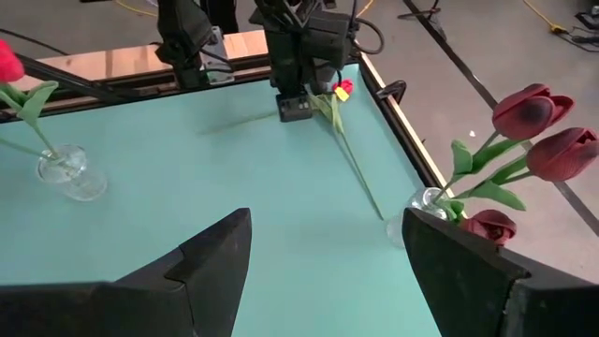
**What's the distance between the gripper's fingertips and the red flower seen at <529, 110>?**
Right now, the red flower seen at <529, 110> is 18.4cm from the gripper tips.

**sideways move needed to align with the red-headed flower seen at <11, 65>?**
Seen from the wrist camera, the red-headed flower seen at <11, 65> is offset from the fingertips by 25.1cm left.

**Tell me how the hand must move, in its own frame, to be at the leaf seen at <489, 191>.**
In the end effector's own frame, reaching the leaf seen at <489, 191> takes a move of 15.9cm right, 6.1cm down and 15.8cm forward.

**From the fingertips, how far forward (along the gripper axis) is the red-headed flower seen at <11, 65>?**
In the gripper's forward direction, the gap from the tips to the red-headed flower seen at <11, 65> measures 16.4cm.

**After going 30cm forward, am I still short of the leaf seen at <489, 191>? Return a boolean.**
False

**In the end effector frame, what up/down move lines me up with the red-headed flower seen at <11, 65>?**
According to the wrist camera, the red-headed flower seen at <11, 65> sits relative to the claw's center line at 4.8cm up.

